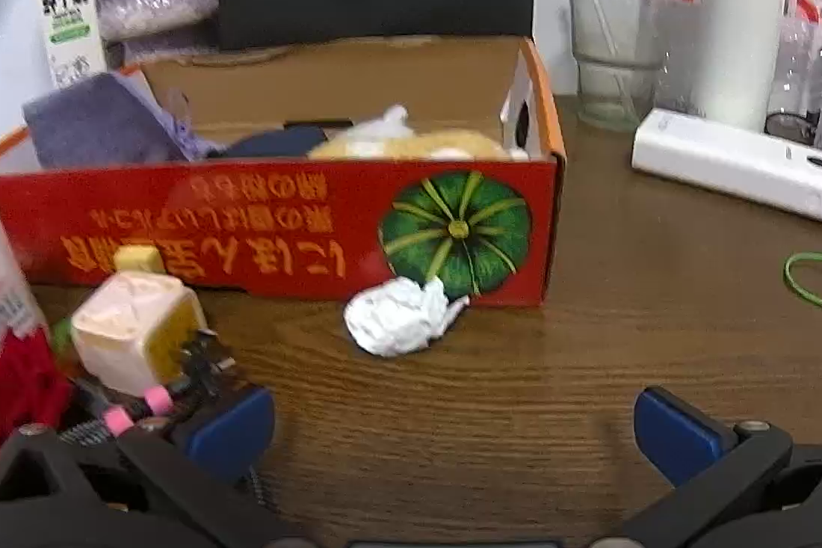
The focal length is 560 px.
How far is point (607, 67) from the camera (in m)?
0.400
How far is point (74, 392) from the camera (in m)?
0.163
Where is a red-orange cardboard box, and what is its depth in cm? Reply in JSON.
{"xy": [276, 228], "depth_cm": 22.1}
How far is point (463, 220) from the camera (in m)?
0.214
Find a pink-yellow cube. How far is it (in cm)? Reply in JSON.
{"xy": [138, 329], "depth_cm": 17.9}
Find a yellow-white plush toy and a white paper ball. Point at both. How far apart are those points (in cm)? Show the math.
Yellow-white plush toy: pixel (411, 142), depth ≈ 23.4 cm
White paper ball: pixel (400, 314), depth ≈ 21.3 cm
Gap across the image ≈ 7.1 cm
Depth gap = 23.4 − 21.3 = 2.1 cm
Distance = √(gap across the image² + depth gap²) = √(7.1² + 2.1²) = 7.4 cm
